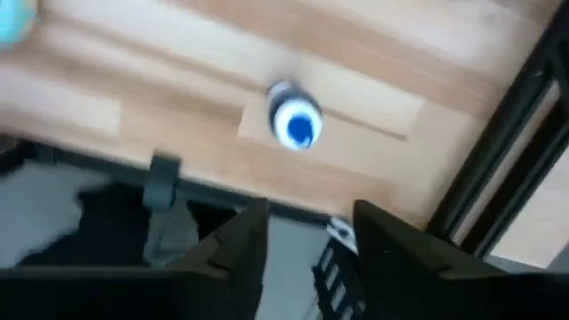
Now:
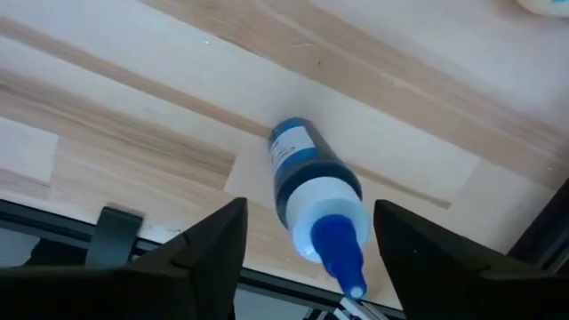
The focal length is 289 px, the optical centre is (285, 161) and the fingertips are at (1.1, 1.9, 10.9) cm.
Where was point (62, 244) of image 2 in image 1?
[127, 183]
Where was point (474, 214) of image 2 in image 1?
[426, 145]
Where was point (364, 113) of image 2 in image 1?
[333, 70]
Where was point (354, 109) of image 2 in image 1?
[326, 68]
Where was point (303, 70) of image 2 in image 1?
[287, 41]
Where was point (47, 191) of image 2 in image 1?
[115, 141]
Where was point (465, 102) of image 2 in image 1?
[408, 58]
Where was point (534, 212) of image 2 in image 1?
[475, 142]
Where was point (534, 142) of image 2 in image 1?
[468, 86]
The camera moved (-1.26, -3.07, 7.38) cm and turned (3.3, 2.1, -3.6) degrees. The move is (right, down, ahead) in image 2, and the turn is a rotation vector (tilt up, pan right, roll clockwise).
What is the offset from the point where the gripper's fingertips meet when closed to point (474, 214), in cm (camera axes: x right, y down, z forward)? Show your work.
Same point in image 1: (426, 145)
Lens distortion: small
With the camera's turn undone = (426, 145) rotated by (-3.3, -2.1, 3.6) degrees = (413, 170)
Parallax in x = 413 - 474 = -61 px
Pixels from centre = 413 - 285 = 128 px
Depth = (focal length × move right - pixels from centre × move ahead) / parallax = (289 × (-1.26) - 128 × 7.38) / (-61) = (-364.14 - 944.64) / (-61) = -1308.78 / (-61) = 21.5 cm
Right of the camera ≈ 14.2 cm
Down from the camera ≈ 4.0 cm
From the fingertips = (right, down, depth) - fingertips = (14.2, 4.0, 21.5) - (1.1, 1.9, 10.9) = (13.1, 2.1, 10.6) cm
Between the fingers? no
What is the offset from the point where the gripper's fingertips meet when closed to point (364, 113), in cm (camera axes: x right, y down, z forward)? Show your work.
Same point in image 1: (333, 70)
Lens distortion: small
With the camera's turn undone = (333, 70) rotated by (-3.3, -2.1, 3.6) degrees = (326, 91)
Parallax in x = 326 - 364 = -38 px
Pixels from centre = 326 - 285 = 41 px
Depth = (focal length × move right - pixels from centre × move ahead) / parallax = (289 × (-1.26) - 41 × 7.38) / (-38) = (-364.14 - 302.58) / (-38) = -666.72 / (-38) = 17.5 cm
Right of the camera = (x - centre x) × depth / focal length = (364 - 285) × 17.5 / 289 = 4.8 cm
Down from the camera = (y - centre y) × depth / focal length = (113 - 161) × 17.5 / 289 = -2.9 cm
From the fingertips = (right, down, depth) - fingertips = (4.8, -2.9, 17.5) - (1.1, 1.9, 10.9) = (3.7, -4.8, 6.6) cm
Between the fingers? no
